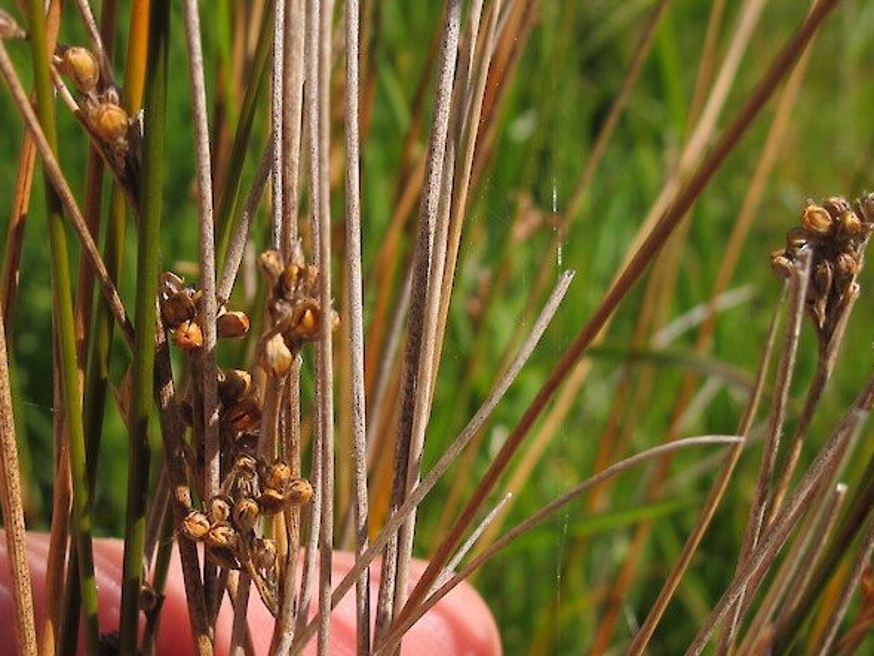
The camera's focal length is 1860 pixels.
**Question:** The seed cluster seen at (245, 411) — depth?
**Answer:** 15.2 cm

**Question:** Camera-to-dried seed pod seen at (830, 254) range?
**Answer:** 14.4 cm

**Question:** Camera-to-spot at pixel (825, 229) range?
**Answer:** 14.2 cm

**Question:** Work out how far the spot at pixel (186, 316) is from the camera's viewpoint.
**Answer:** 15.0 cm

